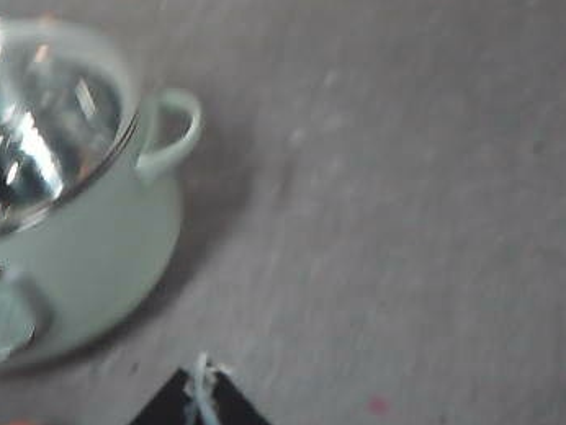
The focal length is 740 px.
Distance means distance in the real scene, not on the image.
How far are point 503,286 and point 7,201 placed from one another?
1.199 ft

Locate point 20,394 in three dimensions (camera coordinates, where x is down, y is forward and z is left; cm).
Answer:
(12.1, 47.1, 17.4)

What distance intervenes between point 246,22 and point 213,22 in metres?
0.035

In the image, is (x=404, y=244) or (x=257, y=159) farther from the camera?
(x=257, y=159)

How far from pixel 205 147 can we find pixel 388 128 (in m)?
0.152

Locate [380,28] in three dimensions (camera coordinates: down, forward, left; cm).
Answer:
(-17.4, 72.1, -9.1)

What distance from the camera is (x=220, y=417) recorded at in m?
0.107

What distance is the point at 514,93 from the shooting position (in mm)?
628

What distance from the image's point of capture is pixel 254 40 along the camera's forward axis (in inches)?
28.93

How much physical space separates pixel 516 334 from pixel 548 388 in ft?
0.129

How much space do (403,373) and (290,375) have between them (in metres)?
0.069

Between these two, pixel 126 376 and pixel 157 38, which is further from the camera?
pixel 157 38

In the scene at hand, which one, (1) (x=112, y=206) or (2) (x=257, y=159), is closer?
(1) (x=112, y=206)

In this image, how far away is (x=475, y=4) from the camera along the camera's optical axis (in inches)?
28.69

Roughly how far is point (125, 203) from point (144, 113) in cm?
6.2

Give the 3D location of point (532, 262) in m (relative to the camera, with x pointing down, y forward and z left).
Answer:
(0.033, 0.505, -0.163)

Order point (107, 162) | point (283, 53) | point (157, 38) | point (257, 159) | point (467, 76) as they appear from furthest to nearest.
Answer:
point (157, 38) → point (283, 53) → point (467, 76) → point (257, 159) → point (107, 162)

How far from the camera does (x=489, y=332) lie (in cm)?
47.1

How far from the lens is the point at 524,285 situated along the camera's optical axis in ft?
1.616

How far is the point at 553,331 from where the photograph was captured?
1.530 ft

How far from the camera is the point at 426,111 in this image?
2.052ft

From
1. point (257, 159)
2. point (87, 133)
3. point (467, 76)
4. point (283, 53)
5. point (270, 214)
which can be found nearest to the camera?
point (87, 133)

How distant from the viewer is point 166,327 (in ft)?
1.636
